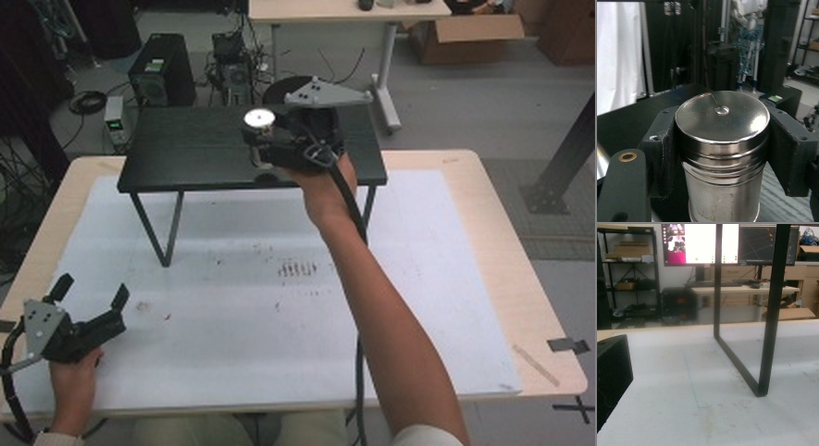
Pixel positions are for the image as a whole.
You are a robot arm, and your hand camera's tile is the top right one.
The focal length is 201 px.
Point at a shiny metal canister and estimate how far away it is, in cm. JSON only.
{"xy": [721, 154], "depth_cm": 7.4}
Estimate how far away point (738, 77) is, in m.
2.341
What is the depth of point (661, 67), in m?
2.025
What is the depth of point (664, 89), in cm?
214.9
